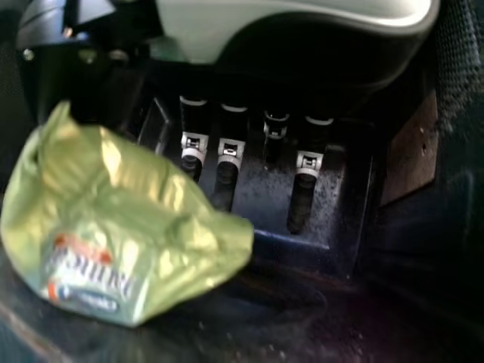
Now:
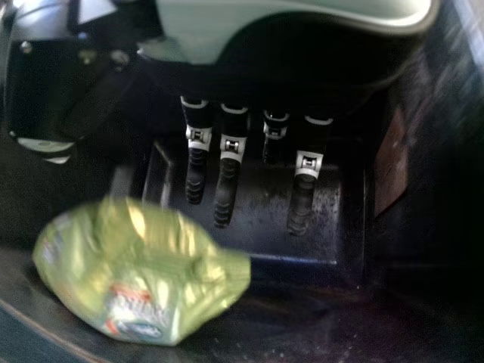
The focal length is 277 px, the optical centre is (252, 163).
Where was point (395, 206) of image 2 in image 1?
[411, 197]
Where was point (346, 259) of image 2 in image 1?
[339, 246]
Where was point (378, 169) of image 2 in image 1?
[392, 156]
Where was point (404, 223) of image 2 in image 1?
[424, 216]
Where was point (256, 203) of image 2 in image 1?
[253, 175]
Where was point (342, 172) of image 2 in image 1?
[347, 155]
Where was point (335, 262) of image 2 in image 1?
[327, 247]
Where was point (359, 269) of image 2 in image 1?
[352, 259]
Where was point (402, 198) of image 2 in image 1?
[424, 189]
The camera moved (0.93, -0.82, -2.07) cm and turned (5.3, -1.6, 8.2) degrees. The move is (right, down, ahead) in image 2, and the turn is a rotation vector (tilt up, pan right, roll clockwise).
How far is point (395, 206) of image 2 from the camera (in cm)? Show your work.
In image 1: (411, 197)
Lens distortion: too large to triangulate
Depth by eye ≈ 16.3 cm
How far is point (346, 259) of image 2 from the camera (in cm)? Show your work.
In image 1: (339, 246)
Lens distortion: too large to triangulate
Depth by eye ≈ 28.3 cm
